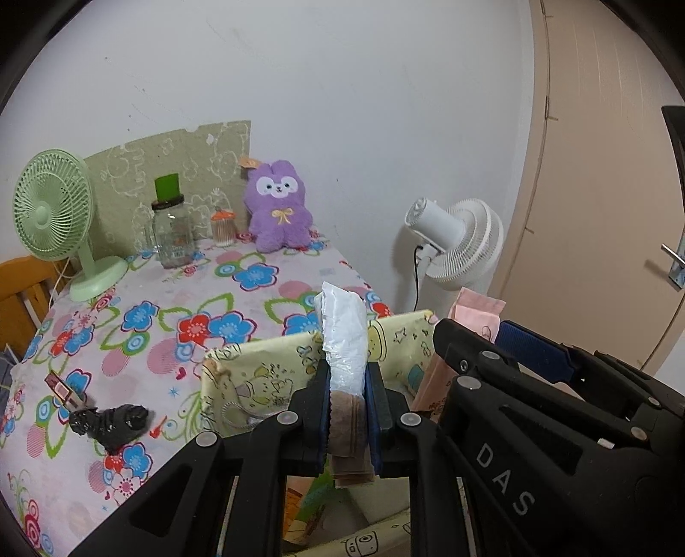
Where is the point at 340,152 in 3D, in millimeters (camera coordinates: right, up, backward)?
(-13, 379, -607)

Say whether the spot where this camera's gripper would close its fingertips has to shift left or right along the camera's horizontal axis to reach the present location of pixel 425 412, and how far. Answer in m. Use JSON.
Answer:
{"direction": "right", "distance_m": 0.047}

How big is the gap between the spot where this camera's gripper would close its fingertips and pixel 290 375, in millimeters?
88

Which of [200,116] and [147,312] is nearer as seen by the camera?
[147,312]

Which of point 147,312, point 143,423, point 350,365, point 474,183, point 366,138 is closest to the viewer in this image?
point 350,365

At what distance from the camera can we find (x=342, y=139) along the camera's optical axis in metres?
0.586

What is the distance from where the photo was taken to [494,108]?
25.96 inches

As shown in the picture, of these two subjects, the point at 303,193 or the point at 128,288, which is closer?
the point at 128,288

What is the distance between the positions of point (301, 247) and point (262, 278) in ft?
0.456

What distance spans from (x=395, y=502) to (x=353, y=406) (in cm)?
12.5

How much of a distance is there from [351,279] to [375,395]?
0.380 m

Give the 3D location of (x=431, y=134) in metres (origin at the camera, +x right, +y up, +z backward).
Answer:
(0.262, 0.503, -0.659)

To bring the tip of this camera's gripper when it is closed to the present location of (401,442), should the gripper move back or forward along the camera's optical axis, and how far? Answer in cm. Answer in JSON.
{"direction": "back", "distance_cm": 6.2}

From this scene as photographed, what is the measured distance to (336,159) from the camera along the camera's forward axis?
612 millimetres

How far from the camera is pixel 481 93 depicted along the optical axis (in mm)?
611

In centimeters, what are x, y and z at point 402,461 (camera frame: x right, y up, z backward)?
(1.5, -4.4, -6.1)

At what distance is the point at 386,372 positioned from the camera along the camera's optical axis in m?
0.246

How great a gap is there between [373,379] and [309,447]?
0.040 metres

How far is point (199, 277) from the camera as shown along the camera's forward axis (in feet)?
1.413

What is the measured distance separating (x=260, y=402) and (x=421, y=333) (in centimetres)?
15.7

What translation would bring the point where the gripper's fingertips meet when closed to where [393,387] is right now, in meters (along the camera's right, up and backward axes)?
(0.049, -0.056, -0.127)

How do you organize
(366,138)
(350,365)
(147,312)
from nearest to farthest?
(350,365)
(147,312)
(366,138)

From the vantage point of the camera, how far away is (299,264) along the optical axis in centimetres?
48.9

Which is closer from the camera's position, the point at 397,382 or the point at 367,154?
the point at 397,382

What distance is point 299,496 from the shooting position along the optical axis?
126 mm

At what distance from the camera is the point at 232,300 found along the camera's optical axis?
1.255 ft

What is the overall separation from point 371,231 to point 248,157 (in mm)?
419
